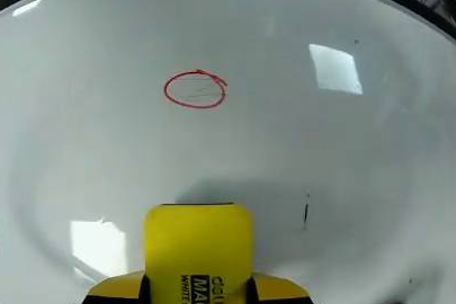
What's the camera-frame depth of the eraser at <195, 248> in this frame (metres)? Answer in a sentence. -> The z-distance from the camera to the eraser at <195, 248> is 0.097 m.
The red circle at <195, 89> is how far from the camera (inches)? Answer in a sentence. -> Seen from the camera, the red circle at <195, 89> lies at a depth of 6.0 in.
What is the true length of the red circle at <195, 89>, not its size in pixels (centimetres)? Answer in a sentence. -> The maximum extent of the red circle at <195, 89> is roughly 4.2 cm.
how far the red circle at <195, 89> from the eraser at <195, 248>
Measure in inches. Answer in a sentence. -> The straight-line distance between the red circle at <195, 89> and the eraser at <195, 248> is 4.1 in.
